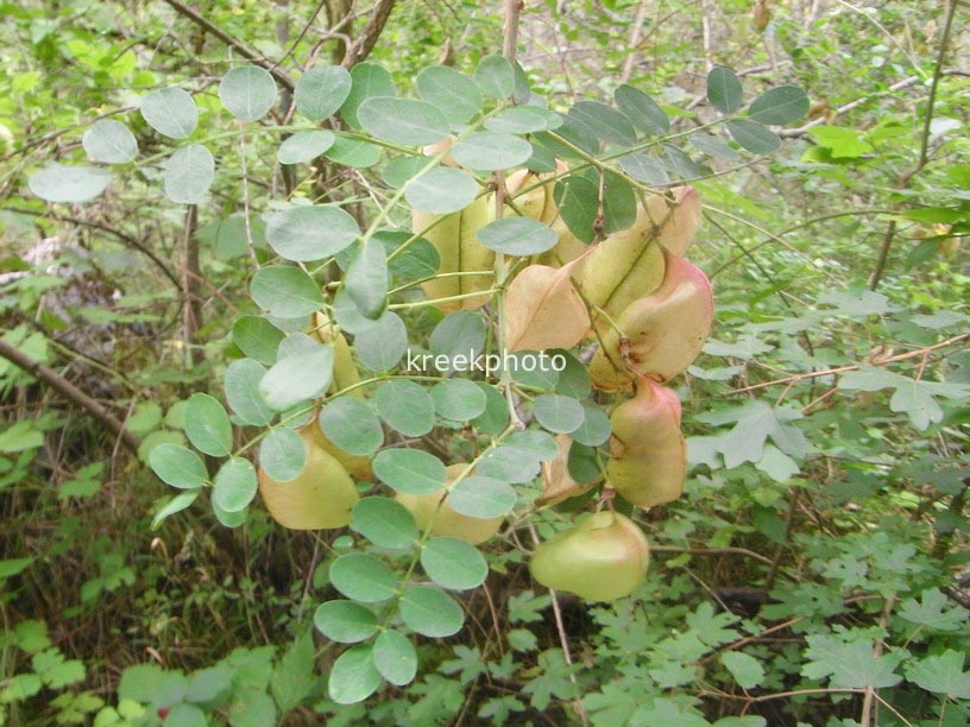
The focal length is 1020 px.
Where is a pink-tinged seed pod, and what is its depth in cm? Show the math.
Location: (657, 330)
Edge pixels: (602, 389), (706, 276)
Size in the image = √((706 − 602)² + (389 − 276)²) = 154 px
Physical size ≈ 5.8 cm
Distance = focal length × physical size / size in the image = 1020 × 5.8 / 154 = 38.4 cm
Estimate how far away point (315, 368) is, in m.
0.30
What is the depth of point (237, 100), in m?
0.35
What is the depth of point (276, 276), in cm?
32.2
